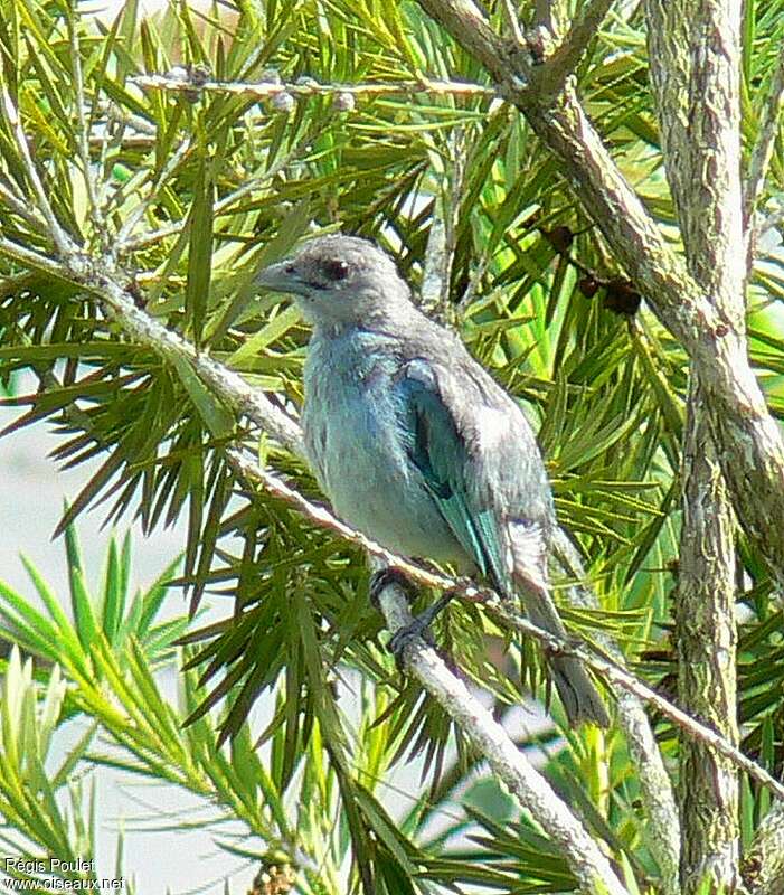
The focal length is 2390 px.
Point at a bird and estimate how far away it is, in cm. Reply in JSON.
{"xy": [421, 439], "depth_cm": 66.1}
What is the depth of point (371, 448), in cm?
65.3
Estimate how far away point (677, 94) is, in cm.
44.0
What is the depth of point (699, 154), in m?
0.437
